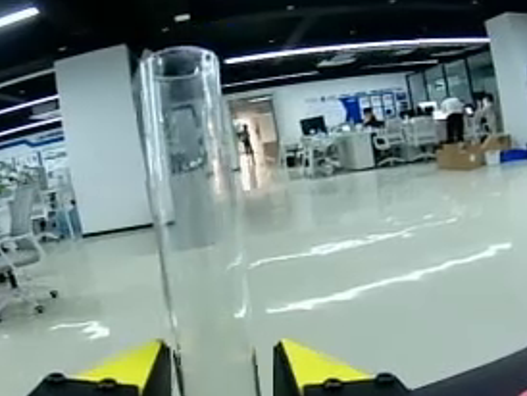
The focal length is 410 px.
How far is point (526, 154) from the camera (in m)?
4.857
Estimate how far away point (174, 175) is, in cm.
10.3
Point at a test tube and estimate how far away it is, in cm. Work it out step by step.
Location: (187, 129)
Endpoints: (168, 303), (247, 294)
Size in pixels = sqrt((247 - 168)**2 + (303 - 294)**2) = 80 px
True size ~ 2.1 cm
Distance = focal length * true size / size in pixels = 410 * 2.1 / 80 = 10.8 cm
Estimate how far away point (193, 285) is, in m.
0.102
